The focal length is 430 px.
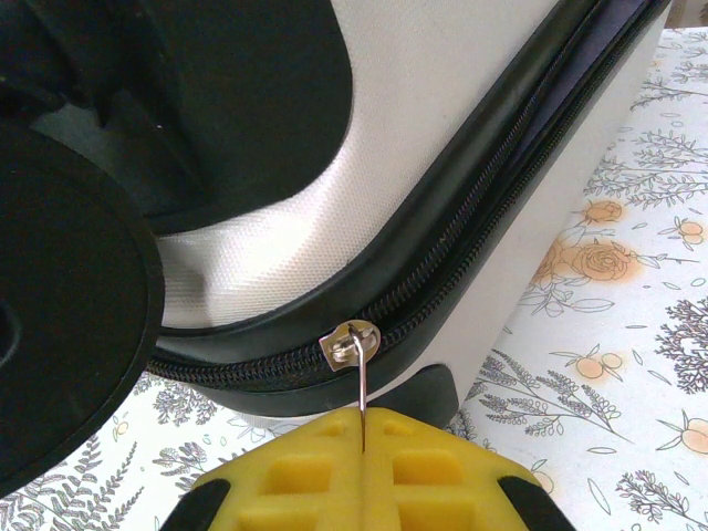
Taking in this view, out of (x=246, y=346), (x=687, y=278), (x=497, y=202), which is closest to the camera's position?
(x=246, y=346)

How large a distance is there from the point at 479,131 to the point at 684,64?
0.322m

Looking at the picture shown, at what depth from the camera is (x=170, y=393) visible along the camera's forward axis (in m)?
0.265

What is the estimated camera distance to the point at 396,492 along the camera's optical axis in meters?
0.060

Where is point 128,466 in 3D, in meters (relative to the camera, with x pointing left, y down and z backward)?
(0.129, 0.114, -0.241)

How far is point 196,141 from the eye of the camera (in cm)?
7.7

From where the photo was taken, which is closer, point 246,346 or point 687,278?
point 246,346

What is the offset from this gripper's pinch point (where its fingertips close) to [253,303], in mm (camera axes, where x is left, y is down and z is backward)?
(24, -27, -1)

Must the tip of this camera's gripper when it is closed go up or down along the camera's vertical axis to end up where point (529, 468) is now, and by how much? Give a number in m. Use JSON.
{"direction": "down", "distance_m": 0.054}

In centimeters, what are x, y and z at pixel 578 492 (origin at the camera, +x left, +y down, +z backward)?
(-9.2, 9.5, -17.8)

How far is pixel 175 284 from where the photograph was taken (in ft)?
0.312

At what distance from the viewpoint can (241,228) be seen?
0.091 m

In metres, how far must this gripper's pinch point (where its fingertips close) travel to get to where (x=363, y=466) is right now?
0.027

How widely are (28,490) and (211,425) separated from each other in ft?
0.381

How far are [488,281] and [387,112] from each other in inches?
3.33

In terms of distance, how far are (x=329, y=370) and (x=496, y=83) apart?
0.312ft

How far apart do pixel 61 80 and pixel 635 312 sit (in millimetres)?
247

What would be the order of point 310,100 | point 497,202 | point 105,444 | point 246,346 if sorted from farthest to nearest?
point 105,444 → point 497,202 → point 246,346 → point 310,100

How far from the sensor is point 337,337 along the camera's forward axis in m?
0.097

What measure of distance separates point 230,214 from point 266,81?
1.08 inches

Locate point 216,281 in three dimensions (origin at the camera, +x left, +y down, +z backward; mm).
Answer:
(30, 4, -93)

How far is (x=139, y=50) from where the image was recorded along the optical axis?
0.062 metres

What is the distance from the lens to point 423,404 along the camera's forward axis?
0.143 metres

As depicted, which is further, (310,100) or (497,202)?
(497,202)

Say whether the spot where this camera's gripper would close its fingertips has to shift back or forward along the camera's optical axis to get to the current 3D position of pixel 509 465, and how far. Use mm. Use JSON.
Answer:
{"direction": "back", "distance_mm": 27}

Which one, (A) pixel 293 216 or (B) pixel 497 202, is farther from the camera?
(B) pixel 497 202

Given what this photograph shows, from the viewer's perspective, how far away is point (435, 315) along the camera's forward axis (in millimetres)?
112
